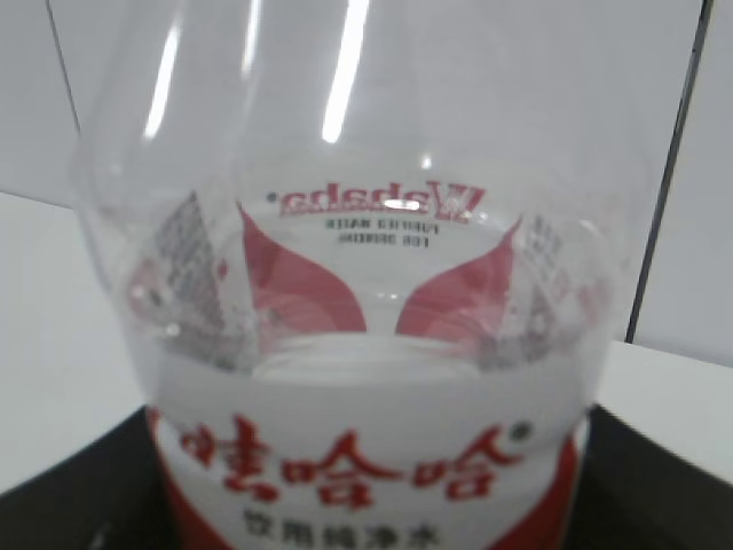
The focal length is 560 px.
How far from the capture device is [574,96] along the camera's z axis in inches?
10.26

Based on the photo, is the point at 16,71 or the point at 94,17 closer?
the point at 94,17

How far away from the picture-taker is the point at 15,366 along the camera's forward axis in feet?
0.993

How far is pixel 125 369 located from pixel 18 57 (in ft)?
0.912

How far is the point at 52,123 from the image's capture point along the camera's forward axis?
44.1 centimetres

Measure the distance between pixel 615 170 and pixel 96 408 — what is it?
10.71 inches

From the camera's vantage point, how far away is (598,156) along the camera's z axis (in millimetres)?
268

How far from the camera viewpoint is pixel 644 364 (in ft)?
0.942

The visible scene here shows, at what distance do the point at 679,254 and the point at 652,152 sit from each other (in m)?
0.053

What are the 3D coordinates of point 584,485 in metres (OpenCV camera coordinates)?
(0.025, 0.027, 0.066)

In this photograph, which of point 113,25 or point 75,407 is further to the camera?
point 113,25

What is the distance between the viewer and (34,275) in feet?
1.280

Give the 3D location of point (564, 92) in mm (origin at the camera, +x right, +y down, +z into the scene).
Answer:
(90, -75, 262)

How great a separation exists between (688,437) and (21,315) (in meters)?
0.367

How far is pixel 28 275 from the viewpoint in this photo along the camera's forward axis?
0.391 m

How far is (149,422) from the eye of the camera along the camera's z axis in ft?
0.279
